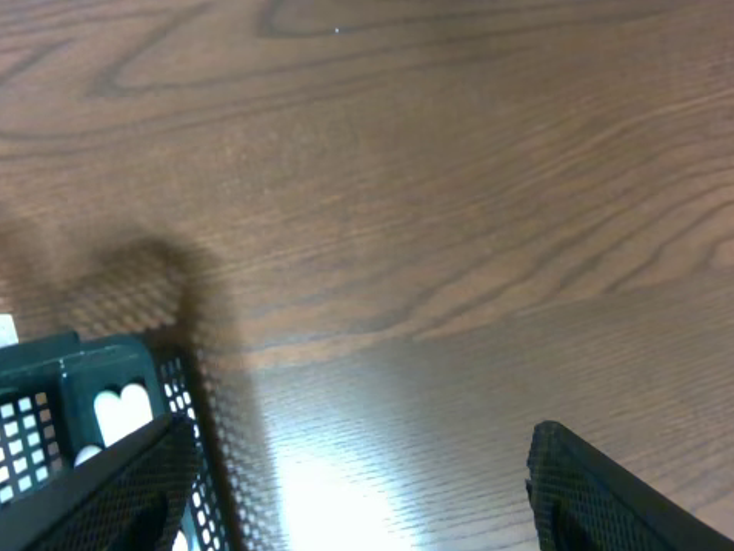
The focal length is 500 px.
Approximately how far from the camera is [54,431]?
363 mm

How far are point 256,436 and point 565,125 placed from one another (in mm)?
328

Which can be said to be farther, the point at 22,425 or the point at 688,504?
the point at 688,504

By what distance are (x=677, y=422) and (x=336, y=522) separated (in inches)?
10.30

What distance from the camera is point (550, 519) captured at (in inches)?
3.67

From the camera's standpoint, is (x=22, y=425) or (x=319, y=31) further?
(x=319, y=31)

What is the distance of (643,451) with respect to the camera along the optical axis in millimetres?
366

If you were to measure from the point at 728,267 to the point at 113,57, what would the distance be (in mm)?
490

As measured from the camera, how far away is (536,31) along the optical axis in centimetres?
37.1

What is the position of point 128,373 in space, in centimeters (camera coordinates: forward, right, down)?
(37.4, -18.1, 7.4)

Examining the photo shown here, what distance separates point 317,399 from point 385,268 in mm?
110

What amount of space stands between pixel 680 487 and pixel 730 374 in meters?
0.089

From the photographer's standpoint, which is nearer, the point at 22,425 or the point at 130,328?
the point at 22,425

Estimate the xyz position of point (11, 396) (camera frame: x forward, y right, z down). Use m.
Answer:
(0.330, -0.240, 0.081)

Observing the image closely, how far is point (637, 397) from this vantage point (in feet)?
1.203

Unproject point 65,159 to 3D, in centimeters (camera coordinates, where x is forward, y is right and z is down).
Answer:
(38.3, -23.6, -9.1)

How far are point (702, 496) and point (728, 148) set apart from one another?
25.4 cm

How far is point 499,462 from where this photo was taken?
0.370m

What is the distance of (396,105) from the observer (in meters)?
0.375

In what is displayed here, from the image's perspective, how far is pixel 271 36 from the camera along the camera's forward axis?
0.378 metres

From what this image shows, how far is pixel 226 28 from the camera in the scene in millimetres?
379
